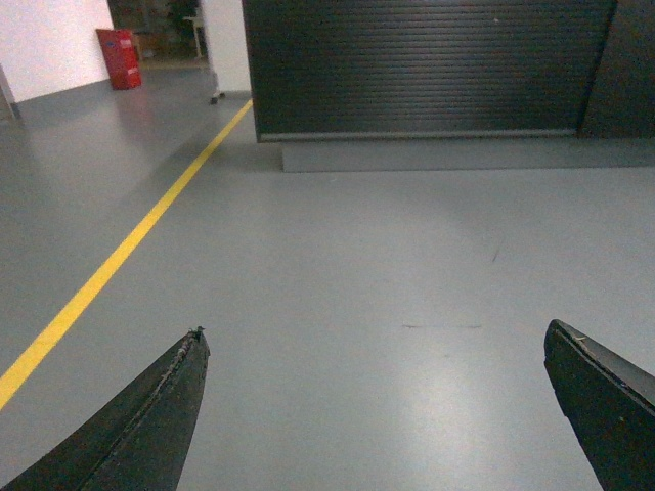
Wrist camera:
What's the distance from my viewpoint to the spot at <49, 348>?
That's 91.2 cm.
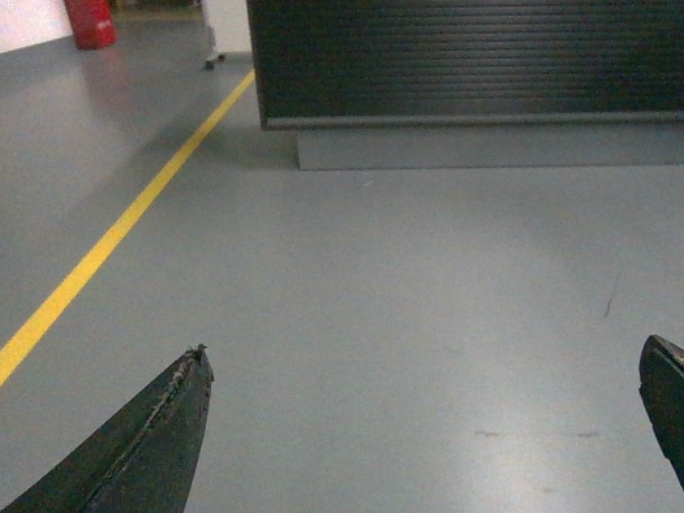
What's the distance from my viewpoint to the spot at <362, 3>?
That's 136.1 cm.
